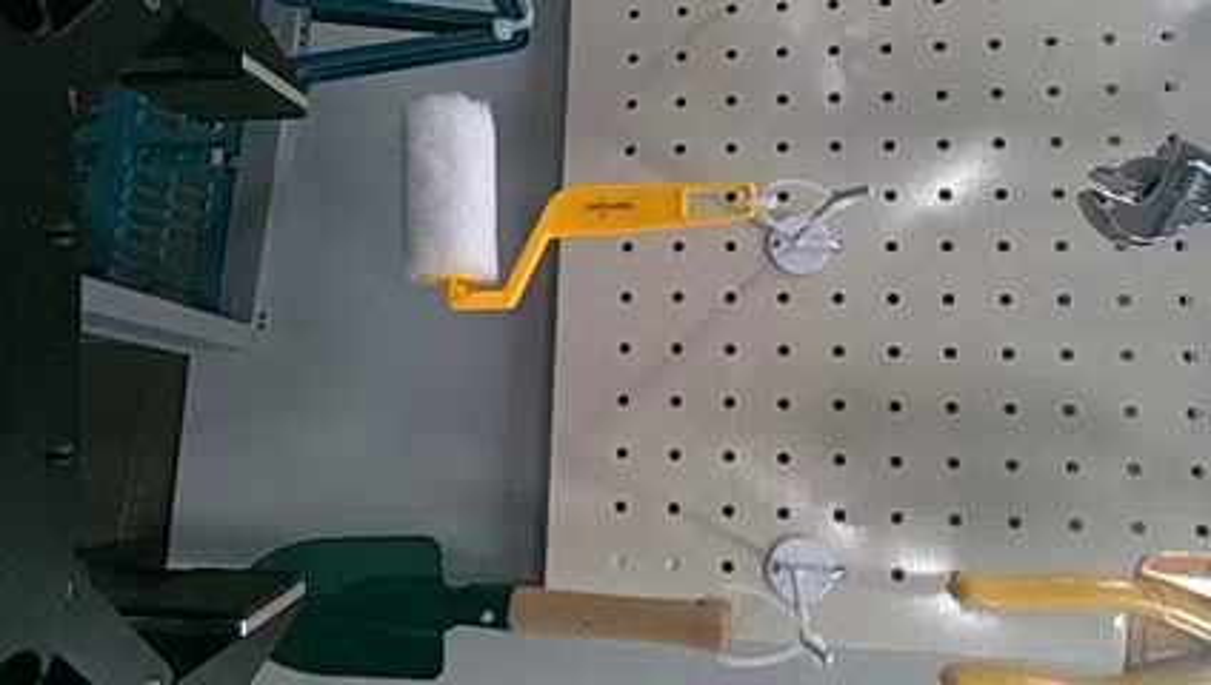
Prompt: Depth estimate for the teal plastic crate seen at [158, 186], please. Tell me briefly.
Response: It's roughly 28 cm from the lens.

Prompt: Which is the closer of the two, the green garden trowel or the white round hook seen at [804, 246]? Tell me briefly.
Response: The green garden trowel is in front.

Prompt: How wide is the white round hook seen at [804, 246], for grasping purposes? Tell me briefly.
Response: 3 cm, roughly.

